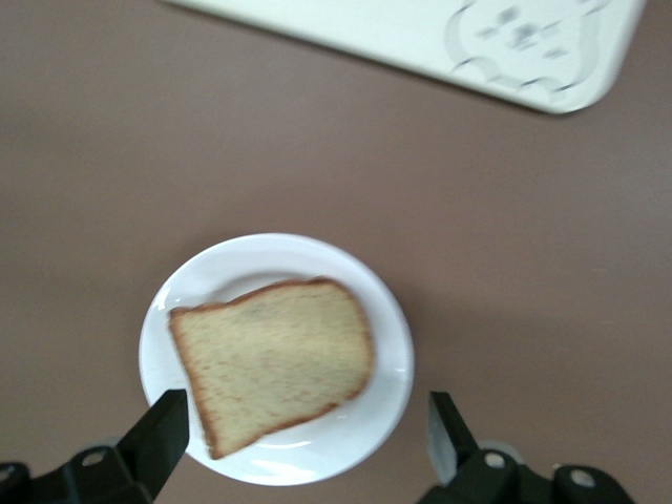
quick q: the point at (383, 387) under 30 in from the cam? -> Yes
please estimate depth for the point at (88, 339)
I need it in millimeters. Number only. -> 369
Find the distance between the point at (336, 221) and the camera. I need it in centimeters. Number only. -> 34.9
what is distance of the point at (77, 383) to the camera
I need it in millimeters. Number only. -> 376
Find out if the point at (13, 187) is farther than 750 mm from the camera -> No
